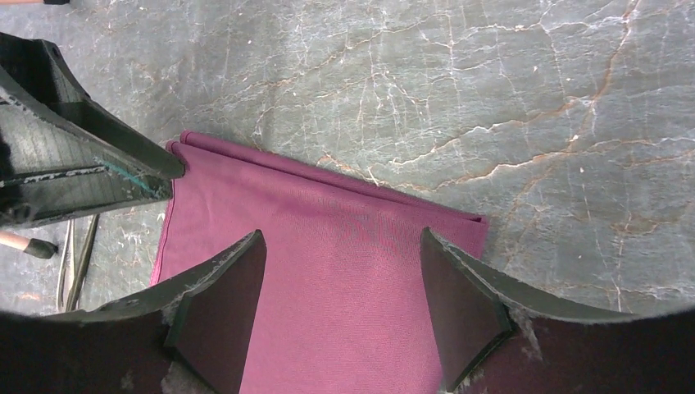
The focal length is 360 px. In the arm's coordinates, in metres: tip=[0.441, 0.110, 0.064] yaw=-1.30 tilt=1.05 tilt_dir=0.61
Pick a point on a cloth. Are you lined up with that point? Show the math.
Cloth: at (343, 336)
Going straight down, the gripper lands at: (391, 234)
Gap right in the picture: about -0.032 m
Gap up in the picture: about -0.062 m
Picture right, in the arm's axes = (cos(yaw), sin(yaw)) = (cos(-1.30), sin(-1.30)) = (0.267, -0.964)
Picture up, in the arm's axes = (-sin(yaw), cos(yaw)) = (0.964, 0.267)
Move = gap right * picture right + gap up * picture up = -0.032 * (0.267, -0.964) + (-0.062) * (0.964, 0.267) = (-0.068, 0.014) m
Goal = tip + move = (0.441, 0.110) + (-0.068, 0.014) = (0.373, 0.124) m
Distance to move = sqrt((-0.068)^2 + 0.014^2) = 0.069 m
Lined up (within 0.02 m)? 0.069 >= 0.02, so no
